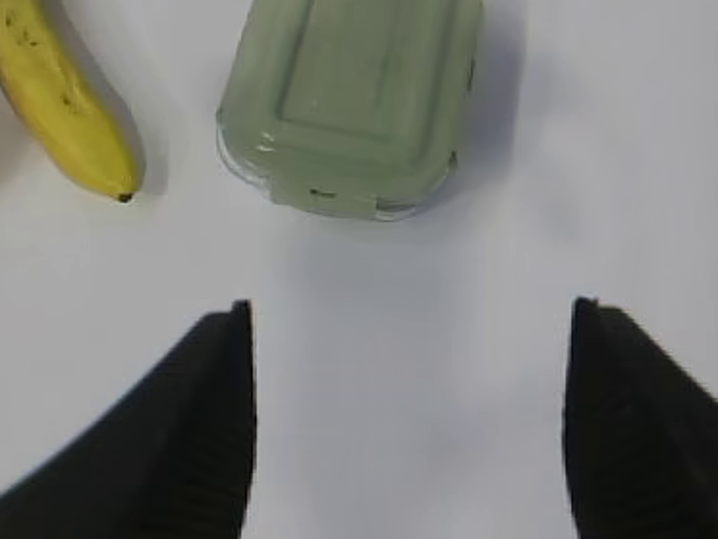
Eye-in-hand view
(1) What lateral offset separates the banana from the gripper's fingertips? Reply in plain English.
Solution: Taken left-right from the claw, the banana is located 0.163 m left.
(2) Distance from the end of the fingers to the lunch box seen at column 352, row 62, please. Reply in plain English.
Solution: The gap from the gripper tips to the lunch box is around 0.305 m.
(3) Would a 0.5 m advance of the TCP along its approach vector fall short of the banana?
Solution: No.
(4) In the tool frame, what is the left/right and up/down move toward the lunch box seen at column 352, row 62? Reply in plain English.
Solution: Aligning the claw with the lunch box seen at column 352, row 62 in the end effector's frame takes 0.020 m left and 0.056 m down.
